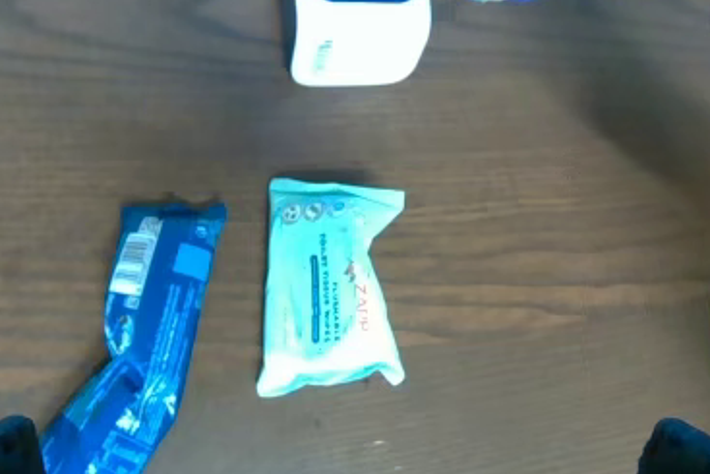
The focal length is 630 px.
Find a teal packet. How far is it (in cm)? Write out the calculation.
Pixel: (329, 345)
Edge pixels: (330, 184), (330, 384)
Span in pixels = 384 - 184 = 200 px
Real span ≈ 11.7 cm
Depth = focal length · real span / span in pixels = 630 · 11.7 / 200 = 36.9 cm
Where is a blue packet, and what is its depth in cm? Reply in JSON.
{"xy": [103, 440], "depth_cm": 30.5}
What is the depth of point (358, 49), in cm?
40.4
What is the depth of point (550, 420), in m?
0.398
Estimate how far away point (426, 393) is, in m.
0.384
